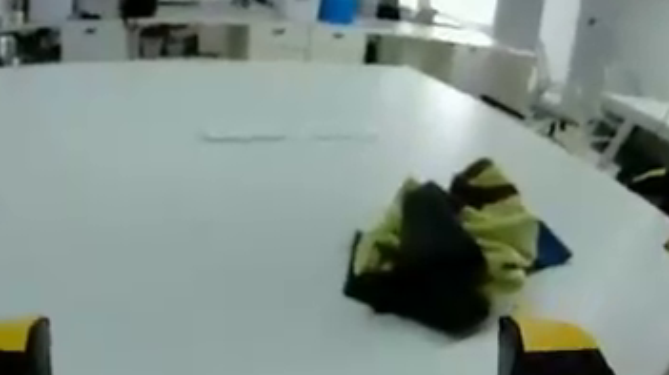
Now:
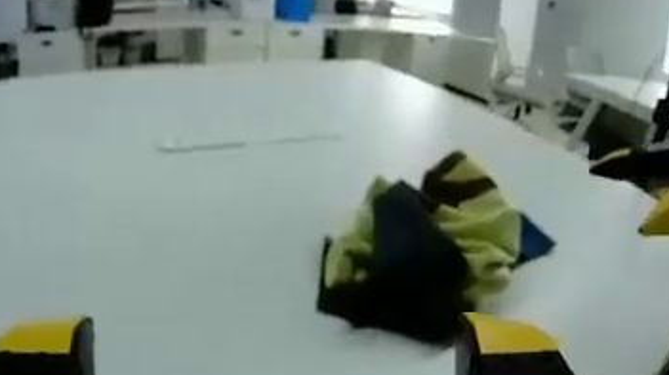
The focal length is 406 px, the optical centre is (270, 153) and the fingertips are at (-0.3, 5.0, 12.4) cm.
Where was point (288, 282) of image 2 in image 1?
[315, 271]
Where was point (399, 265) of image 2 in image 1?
[424, 259]
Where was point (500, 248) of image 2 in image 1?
[516, 250]
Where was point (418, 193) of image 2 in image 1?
[446, 194]
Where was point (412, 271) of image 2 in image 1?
[435, 265]
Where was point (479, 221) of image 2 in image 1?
[499, 224]
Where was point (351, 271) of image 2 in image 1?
[379, 261]
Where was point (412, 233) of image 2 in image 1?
[438, 230]
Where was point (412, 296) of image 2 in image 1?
[435, 289]
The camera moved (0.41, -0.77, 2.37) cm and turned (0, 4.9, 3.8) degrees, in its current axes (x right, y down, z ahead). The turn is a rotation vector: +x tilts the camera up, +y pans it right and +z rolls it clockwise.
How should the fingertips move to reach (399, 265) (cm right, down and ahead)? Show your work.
In image 1: (424, 259)
Lens distortion: large, but it has little effect on this depth
Corrected for the turn = (424, 259) rotated by (0, -4.9, -3.8) degrees = (392, 247)
Disparity in y = 247 - 265 = -18 px
Pixels from centre = 247 - 153 = 94 px
Depth = (focal length · move down - pixels from centre · move ahead) / disparity = (406 · (-0.77) - 94 · 2.37) / (-18) = (-312.62 - 222.78) / (-18) = -535.4 / (-18) = 29.7 cm
Right of the camera ≈ 10.1 cm
Down from the camera ≈ 8.8 cm
From the fingertips = (right, down, depth) - fingertips = (10.1, 8.8, 29.7) - (-0.3, 5.0, 12.4) = (10.4, 3.8, 17.3) cm
Between the fingers? no
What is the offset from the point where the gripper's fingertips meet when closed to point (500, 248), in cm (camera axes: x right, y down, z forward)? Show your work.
In image 1: (516, 250)
Lens distortion: too large to triangulate
Depth by eye ≈ 29.2 cm
Right of the camera ≈ 19.1 cm
Down from the camera ≈ 7.9 cm
From the fingertips = (right, down, depth) - fingertips = (19.1, 7.9, 29.2) - (-0.3, 5.0, 12.4) = (19.4, 2.9, 16.8) cm
Between the fingers? no
